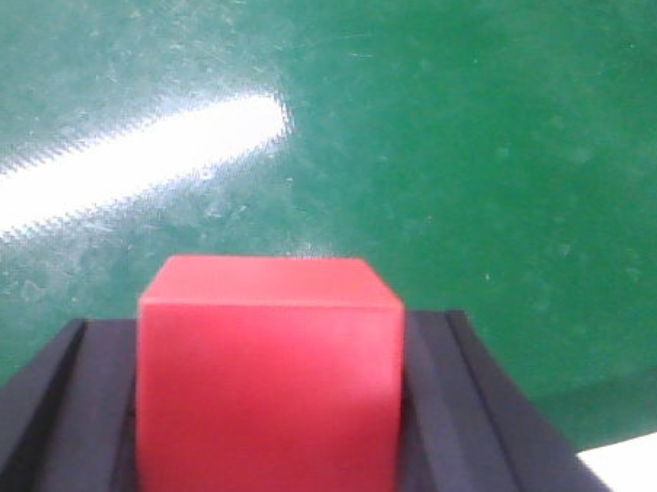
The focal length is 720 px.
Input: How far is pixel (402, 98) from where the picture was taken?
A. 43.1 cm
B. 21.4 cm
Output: A
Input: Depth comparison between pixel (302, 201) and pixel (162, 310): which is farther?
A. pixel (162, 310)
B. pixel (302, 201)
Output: B
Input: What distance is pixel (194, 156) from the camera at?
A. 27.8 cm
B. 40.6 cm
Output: B
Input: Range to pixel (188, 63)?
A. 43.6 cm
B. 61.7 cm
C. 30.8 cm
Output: A
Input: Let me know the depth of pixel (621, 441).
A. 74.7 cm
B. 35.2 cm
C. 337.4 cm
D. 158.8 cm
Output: B
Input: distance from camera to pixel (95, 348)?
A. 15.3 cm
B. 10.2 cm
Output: B
